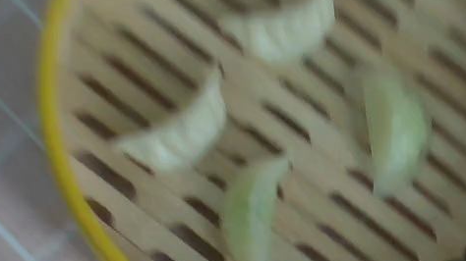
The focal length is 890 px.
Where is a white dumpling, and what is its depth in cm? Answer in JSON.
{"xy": [284, 32], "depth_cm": 37.3}
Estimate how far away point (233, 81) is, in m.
0.38
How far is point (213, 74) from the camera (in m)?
0.37
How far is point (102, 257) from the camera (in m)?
0.34
